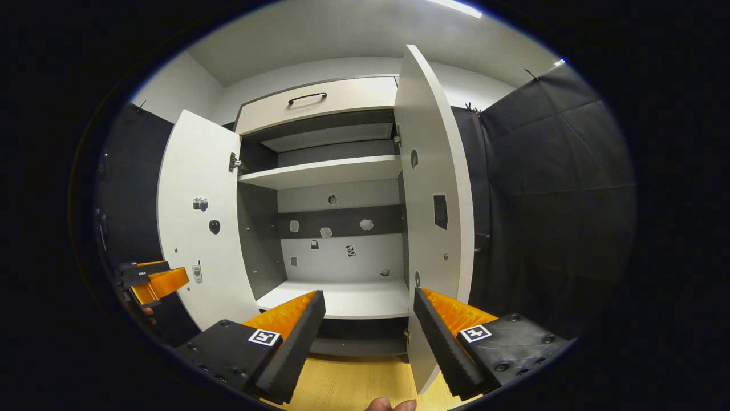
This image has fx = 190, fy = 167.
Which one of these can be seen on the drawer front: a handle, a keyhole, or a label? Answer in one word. Handle
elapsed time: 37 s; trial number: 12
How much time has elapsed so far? The elapsed time is 37 seconds.
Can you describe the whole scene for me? A light-coloured cabinet stands with its two doors open, showing mostly empty shelves and a closed drawer front above. Small dark and grey stickers or patches are dotted over the doors and the back of the cabinet. Black and orange gripper jaws reach in from the bottom, and dark sheets hang on both sides.
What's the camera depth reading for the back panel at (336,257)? About 71.6 centimetres.
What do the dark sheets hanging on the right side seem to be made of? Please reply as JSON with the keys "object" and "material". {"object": "dark hanging sheets", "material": "fabric"}
